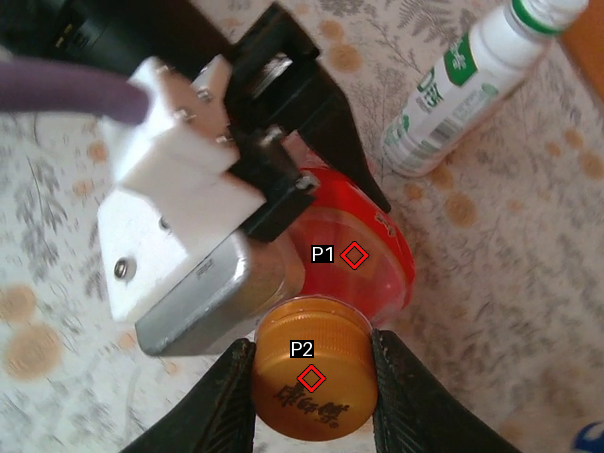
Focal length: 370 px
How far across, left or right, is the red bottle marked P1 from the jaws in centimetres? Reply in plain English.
The side offset from the fingertips to the red bottle marked P1 works out to 1.4 centimeters to the right.

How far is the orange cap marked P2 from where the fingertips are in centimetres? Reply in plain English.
The distance from the fingertips to the orange cap marked P2 is 1.4 centimeters.

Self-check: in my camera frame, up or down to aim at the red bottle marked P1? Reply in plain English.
For the fingers to point right at the red bottle marked P1, the wrist-cam view says move up.

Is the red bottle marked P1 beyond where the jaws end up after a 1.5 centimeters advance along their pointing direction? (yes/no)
Yes

